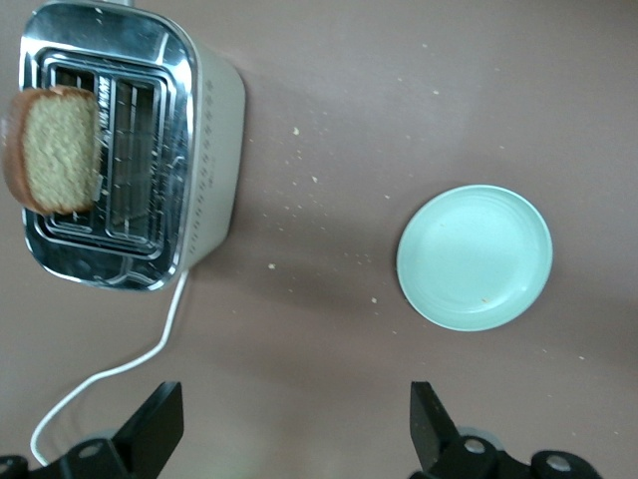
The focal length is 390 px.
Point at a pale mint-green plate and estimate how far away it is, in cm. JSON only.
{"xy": [475, 253], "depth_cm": 51.6}
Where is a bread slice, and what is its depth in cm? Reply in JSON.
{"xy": [52, 142], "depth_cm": 31.1}
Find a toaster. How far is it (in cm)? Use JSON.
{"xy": [171, 99], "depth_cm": 32.2}
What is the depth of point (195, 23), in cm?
47.4
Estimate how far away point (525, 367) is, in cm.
55.8
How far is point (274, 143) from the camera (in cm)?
50.3
